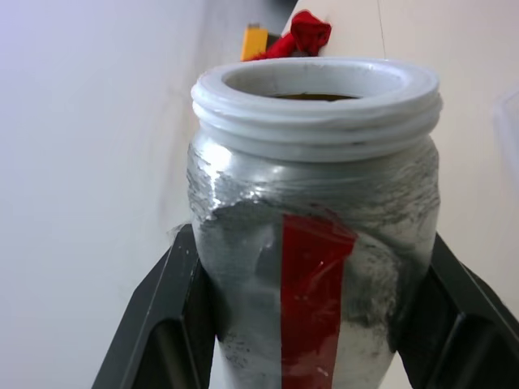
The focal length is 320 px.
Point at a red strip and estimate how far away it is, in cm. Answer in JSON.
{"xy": [312, 348], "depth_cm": 6.3}
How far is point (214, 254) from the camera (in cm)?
6.0
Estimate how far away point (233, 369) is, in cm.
7.6
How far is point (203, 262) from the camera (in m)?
0.065
